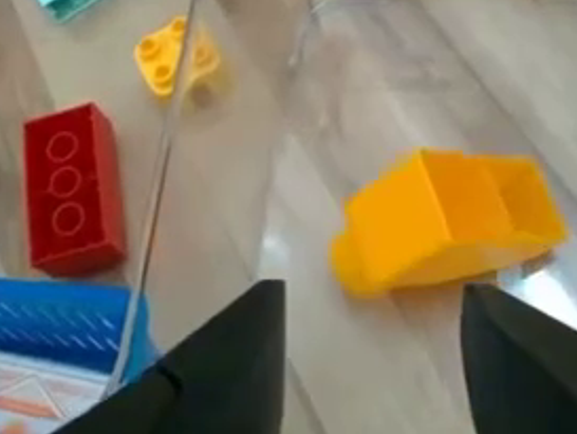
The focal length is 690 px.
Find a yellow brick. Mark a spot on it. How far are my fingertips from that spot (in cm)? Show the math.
Where the fingertips would meet: at (378, 312), depth ≈ 10.9 cm
Yellow brick: at (449, 221), depth ≈ 20.6 cm
Ahead = object depth - fingertip depth = 20.6 - 10.9 = 9.7 cm
Right of the fingertips ≈ 3.1 cm
Down from the fingertips ≈ -1.1 cm
Total distance = sqrt(ahead^2 + right^2 + down^2) = sqrt(9.7^2 + 3.1^2 + (-1.1)^2) = 10.2 cm
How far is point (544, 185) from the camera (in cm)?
24.2
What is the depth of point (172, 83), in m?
0.288
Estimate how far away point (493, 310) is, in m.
0.094
